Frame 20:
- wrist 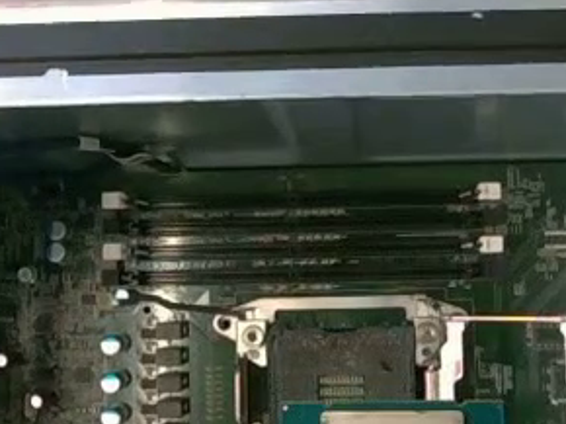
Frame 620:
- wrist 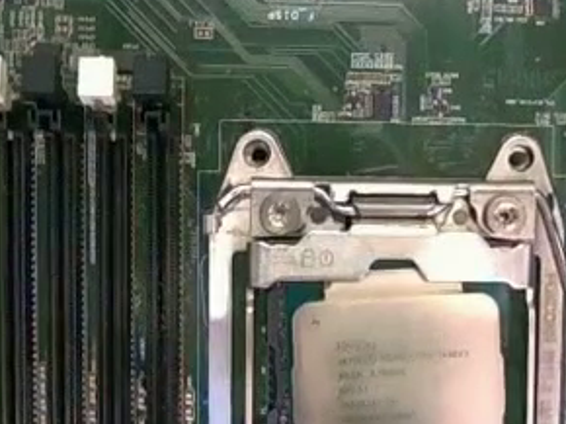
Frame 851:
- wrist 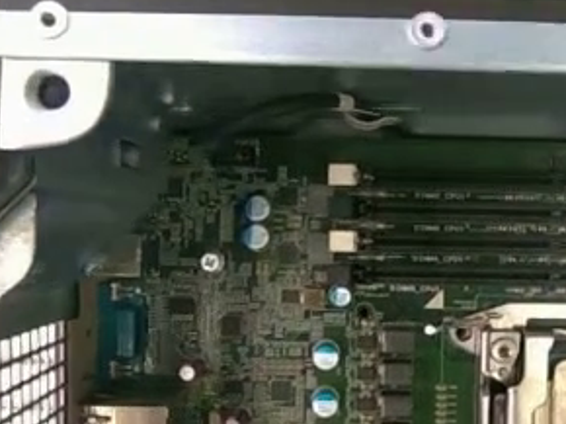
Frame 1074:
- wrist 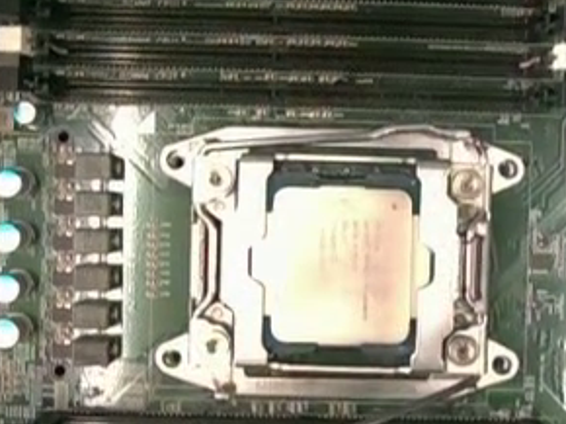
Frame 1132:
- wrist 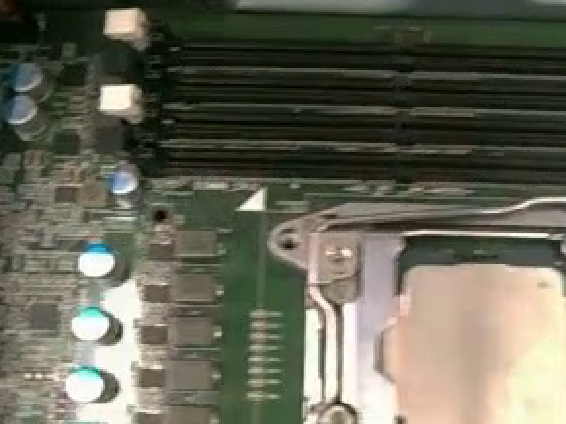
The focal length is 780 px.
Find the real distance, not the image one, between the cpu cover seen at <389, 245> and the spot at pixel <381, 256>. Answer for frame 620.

0.3 cm.

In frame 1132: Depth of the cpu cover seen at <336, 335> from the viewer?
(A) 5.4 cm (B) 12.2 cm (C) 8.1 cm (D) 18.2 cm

(D)

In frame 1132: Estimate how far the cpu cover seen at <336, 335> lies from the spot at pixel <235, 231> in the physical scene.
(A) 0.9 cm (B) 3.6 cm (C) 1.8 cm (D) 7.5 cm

(B)

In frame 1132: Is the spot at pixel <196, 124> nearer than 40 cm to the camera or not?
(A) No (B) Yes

(B)

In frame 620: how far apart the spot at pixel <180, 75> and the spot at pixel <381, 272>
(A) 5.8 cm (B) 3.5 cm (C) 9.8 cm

(A)

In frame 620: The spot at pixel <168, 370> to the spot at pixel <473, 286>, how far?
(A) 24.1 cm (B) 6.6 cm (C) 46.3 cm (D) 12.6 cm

(B)

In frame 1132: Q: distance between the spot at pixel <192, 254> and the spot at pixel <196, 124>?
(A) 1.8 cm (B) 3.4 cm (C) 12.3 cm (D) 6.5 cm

(B)

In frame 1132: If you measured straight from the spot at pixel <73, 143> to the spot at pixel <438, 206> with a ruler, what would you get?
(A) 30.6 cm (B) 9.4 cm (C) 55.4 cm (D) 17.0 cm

(B)

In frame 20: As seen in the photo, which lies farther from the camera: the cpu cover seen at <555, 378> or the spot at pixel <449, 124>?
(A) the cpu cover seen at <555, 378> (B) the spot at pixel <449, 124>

(A)

